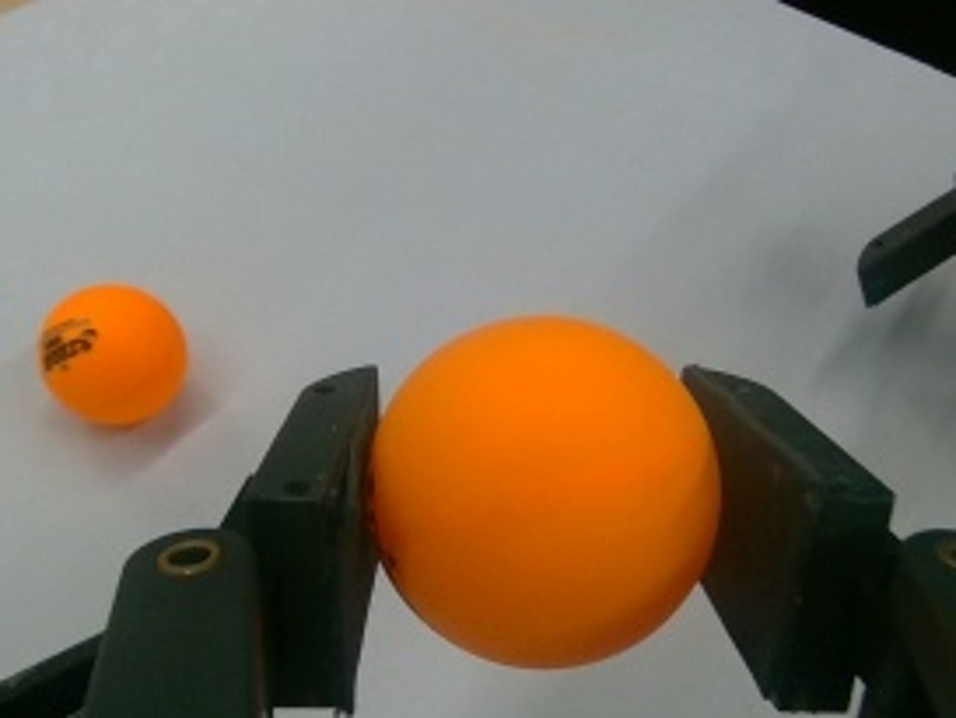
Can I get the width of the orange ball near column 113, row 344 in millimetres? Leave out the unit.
38

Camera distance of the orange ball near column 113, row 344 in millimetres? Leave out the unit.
203

